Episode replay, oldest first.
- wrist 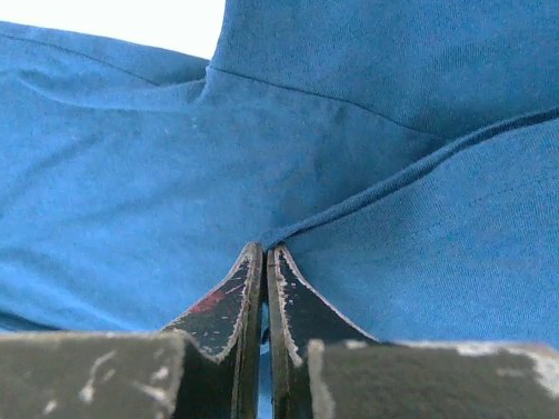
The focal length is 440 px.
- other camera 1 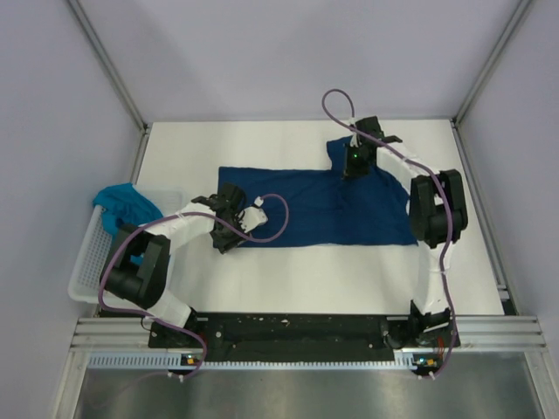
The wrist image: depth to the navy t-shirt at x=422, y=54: 0.14 meters
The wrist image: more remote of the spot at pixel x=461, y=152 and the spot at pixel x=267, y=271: the spot at pixel x=461, y=152
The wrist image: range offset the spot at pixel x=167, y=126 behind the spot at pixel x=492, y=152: 0.04 meters
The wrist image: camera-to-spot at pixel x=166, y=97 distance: 0.16 meters
